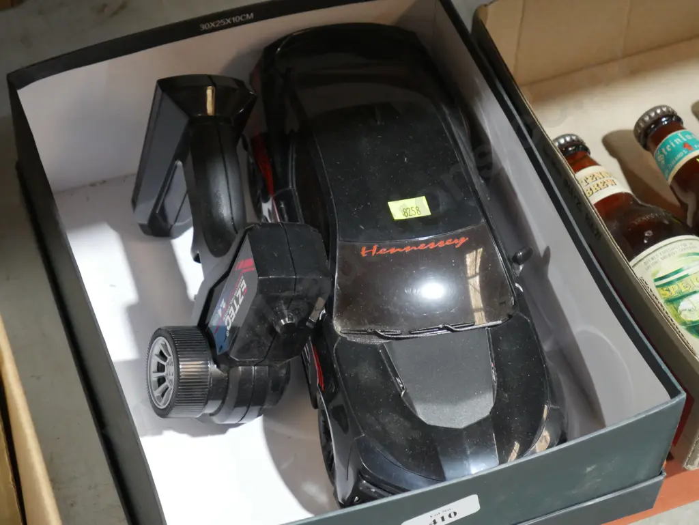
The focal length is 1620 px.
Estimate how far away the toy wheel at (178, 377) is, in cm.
85.3
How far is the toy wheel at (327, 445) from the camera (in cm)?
83.9
